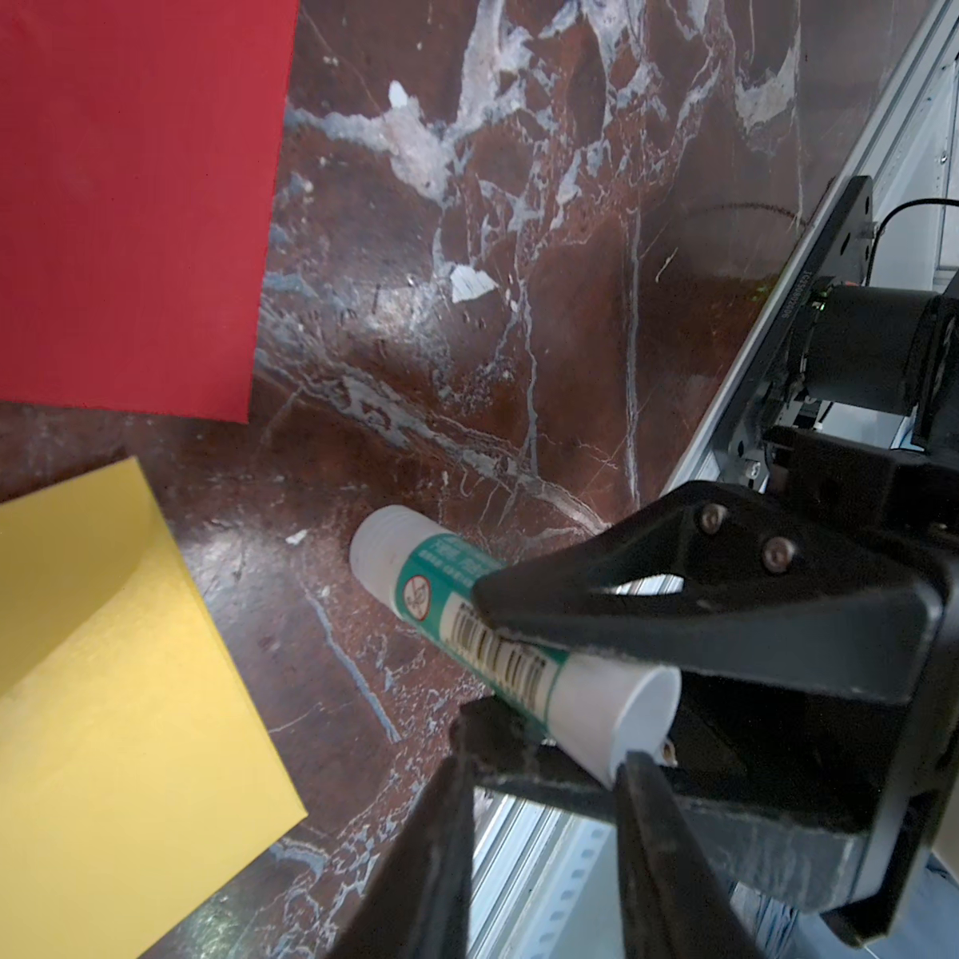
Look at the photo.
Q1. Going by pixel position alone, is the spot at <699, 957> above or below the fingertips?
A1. In the 2D image, the spot at <699, 957> is below the fingertips.

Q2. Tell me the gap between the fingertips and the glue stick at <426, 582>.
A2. The gap is 4.9 centimetres.

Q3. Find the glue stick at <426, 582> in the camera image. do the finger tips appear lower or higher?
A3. The finger tips are lower in the camera image.

